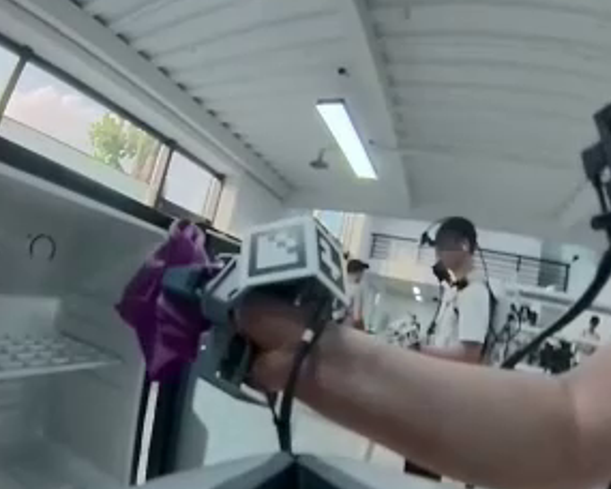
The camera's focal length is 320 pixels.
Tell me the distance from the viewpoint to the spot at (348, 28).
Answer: 164.9 cm.
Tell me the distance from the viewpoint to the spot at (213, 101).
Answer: 301.3 cm.
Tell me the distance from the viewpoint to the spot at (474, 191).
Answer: 353.0 cm.
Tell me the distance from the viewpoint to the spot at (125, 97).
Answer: 256.2 cm.
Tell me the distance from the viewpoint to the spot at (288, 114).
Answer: 303.1 cm.
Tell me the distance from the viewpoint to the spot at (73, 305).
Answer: 41.5 cm.
